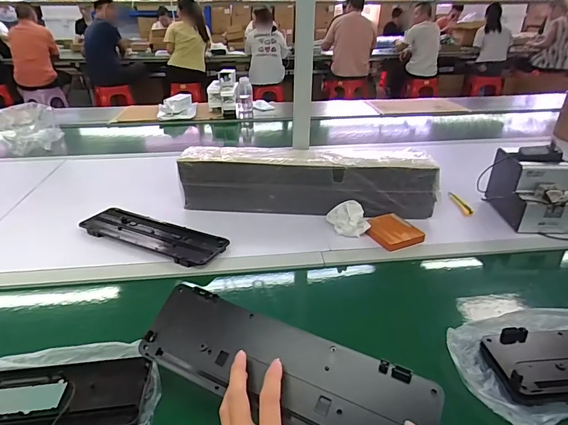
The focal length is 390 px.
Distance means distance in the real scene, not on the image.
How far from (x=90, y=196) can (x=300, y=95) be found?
0.825 metres

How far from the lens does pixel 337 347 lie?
451mm

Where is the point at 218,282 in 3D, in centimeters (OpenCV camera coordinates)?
(-13.7, 14.6, 81.1)

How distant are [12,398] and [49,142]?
3.871 feet

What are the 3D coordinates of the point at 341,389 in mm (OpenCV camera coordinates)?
(64, 197, 429)

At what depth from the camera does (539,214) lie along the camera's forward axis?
84.6 cm

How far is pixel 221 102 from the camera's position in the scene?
5.933 feet

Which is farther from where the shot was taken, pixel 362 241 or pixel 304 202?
pixel 304 202

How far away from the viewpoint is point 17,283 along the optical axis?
0.759m

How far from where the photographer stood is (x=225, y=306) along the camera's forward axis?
1.665 feet

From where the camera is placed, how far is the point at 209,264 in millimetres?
779

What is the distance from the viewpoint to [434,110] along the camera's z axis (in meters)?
1.761

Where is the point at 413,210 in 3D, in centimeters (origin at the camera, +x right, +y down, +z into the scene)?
(31.1, -0.4, 93.1)

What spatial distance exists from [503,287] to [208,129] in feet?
4.471

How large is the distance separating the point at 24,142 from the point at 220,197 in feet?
2.943

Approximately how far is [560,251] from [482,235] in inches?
6.39

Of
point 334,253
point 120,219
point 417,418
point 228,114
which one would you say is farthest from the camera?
point 228,114

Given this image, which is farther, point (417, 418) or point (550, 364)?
point (550, 364)

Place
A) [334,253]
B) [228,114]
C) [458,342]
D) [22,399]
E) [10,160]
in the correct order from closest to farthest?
[22,399]
[458,342]
[334,253]
[10,160]
[228,114]

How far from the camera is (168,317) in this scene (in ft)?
1.687

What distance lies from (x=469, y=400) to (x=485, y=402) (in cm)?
2.2

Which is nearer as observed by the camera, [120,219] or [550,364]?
[550,364]

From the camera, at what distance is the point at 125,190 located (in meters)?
1.363
